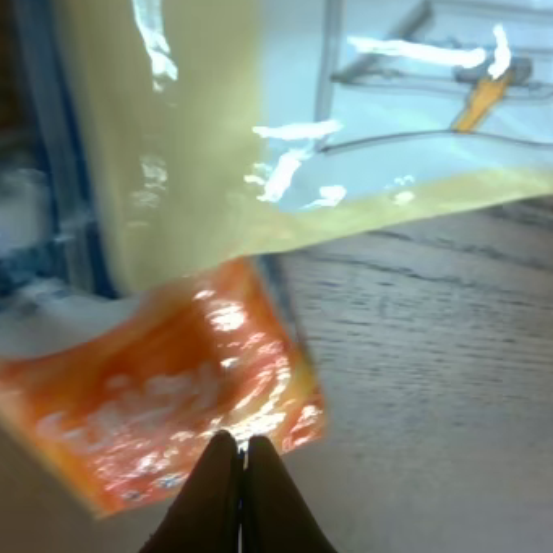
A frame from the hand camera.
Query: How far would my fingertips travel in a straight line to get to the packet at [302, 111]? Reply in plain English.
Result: From the fingertips, the distance to the packet at [302, 111] comes to 2.4 in.
